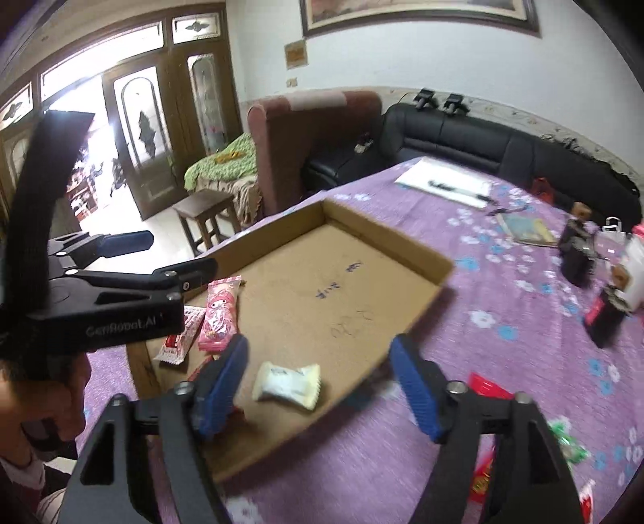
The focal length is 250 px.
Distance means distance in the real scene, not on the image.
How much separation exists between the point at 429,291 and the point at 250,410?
0.209 m

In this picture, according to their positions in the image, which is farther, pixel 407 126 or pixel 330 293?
pixel 407 126

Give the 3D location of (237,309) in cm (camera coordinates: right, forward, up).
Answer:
(-8.7, 24.6, -4.0)

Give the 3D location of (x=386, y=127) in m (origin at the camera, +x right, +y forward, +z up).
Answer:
(0.419, 1.356, 0.918)

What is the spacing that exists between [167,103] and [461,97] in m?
2.893

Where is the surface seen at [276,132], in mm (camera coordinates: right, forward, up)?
(-226, 1110, 710)

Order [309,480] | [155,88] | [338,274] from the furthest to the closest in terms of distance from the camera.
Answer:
[155,88]
[338,274]
[309,480]

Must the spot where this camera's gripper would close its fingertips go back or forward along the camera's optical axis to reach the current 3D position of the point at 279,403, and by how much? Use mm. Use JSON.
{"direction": "forward", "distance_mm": 42}

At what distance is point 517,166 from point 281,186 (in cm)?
131.3

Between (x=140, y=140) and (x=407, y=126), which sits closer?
(x=407, y=126)

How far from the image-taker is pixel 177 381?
0.183 metres

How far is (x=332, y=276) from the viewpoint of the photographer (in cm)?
27.3

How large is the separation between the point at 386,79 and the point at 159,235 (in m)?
2.387

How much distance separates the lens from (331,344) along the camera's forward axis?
0.210 metres

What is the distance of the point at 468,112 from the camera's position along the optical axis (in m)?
1.102

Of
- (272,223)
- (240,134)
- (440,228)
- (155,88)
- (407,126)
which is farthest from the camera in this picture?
(240,134)

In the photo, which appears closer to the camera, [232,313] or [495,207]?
[232,313]

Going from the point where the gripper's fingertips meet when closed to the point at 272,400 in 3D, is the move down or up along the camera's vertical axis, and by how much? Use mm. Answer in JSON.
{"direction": "down", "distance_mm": 64}

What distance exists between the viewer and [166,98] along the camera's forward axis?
1.889 meters

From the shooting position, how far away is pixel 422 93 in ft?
3.850

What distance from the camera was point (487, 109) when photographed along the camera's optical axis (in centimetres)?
100.9

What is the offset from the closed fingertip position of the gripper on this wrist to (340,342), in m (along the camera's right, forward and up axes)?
(0.016, 0.081, -0.026)

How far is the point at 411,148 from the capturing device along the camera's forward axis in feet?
4.250

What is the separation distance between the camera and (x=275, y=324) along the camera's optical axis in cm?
22.9

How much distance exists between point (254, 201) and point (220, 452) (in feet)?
4.906

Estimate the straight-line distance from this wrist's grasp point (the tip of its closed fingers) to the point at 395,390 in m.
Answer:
0.094

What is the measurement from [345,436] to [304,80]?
2.575 meters
